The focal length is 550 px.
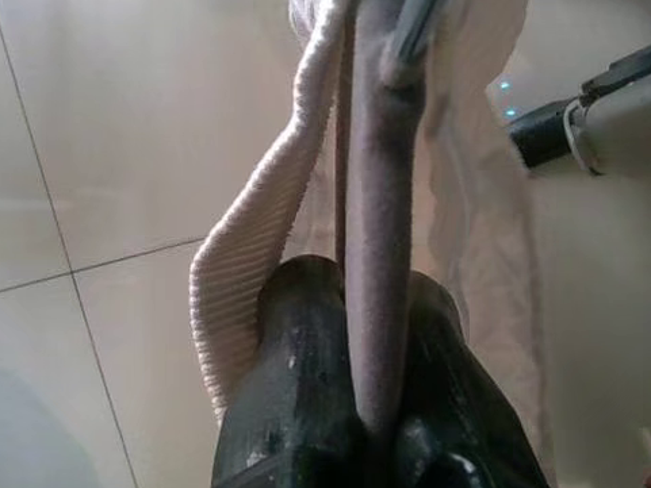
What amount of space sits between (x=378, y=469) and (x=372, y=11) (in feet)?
0.172

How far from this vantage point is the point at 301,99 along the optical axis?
0.072 metres

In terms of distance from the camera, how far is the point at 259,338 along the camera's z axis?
8.5cm

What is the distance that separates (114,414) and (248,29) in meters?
0.696

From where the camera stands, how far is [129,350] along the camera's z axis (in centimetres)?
93.0

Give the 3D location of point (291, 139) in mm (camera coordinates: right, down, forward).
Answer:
(-5, -14, 74)

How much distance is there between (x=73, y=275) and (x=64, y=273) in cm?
2.0

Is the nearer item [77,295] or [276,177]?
[276,177]

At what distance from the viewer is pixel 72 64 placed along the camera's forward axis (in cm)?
87.0

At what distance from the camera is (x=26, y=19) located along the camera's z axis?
34.57 inches

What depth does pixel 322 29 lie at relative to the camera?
6.7 cm

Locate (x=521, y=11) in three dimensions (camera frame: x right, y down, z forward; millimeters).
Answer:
(47, -56, 133)

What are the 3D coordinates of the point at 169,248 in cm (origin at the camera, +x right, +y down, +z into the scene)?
(-25.4, 0.7, 87.7)

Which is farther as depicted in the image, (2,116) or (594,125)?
(2,116)

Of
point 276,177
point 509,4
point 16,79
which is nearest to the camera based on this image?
point 276,177

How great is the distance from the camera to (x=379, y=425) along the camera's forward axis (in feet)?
0.200

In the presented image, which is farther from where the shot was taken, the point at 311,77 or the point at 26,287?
the point at 26,287

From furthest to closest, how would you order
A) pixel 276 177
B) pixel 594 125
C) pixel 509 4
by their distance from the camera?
pixel 594 125, pixel 509 4, pixel 276 177

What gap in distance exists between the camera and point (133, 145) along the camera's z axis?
0.865 meters

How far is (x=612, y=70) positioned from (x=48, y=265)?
0.902m

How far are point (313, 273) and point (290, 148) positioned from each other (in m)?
0.020

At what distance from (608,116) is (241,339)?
39.4cm

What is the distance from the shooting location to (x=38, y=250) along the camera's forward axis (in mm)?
946
